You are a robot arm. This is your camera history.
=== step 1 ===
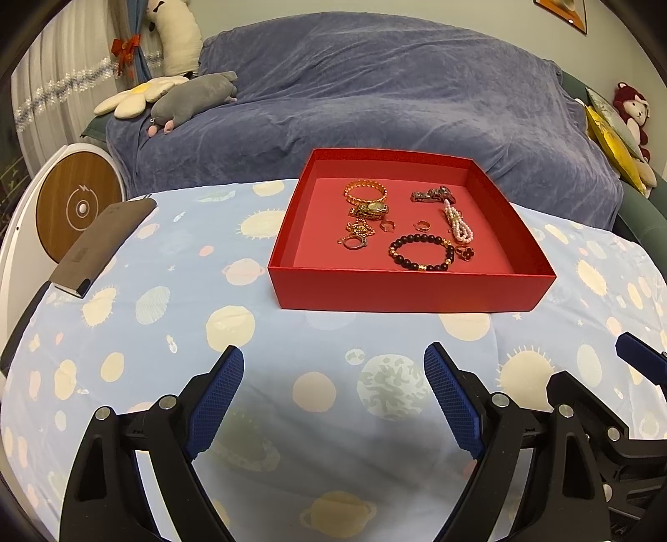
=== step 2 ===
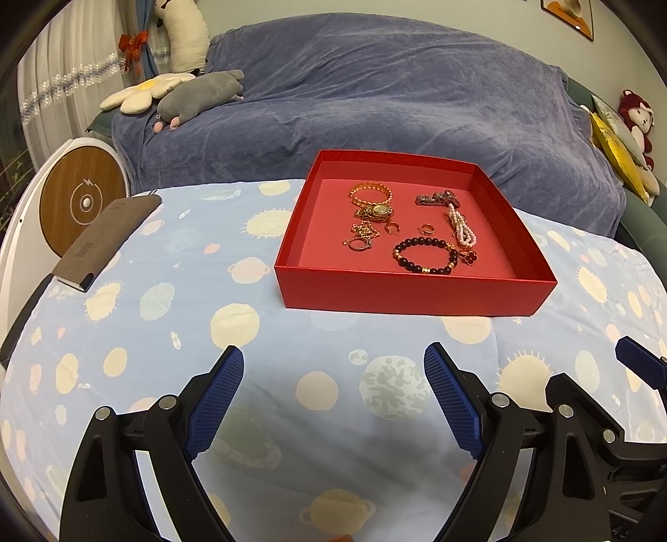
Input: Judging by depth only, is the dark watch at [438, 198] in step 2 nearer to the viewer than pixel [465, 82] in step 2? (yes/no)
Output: yes
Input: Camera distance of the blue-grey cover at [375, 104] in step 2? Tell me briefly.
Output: Roughly 74.4cm from the viewpoint.
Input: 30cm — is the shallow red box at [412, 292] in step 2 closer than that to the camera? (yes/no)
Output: yes
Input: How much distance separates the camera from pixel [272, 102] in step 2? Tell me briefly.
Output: About 82.0cm from the camera.
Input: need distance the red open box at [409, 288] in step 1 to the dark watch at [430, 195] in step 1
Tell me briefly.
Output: 18.9cm or so.
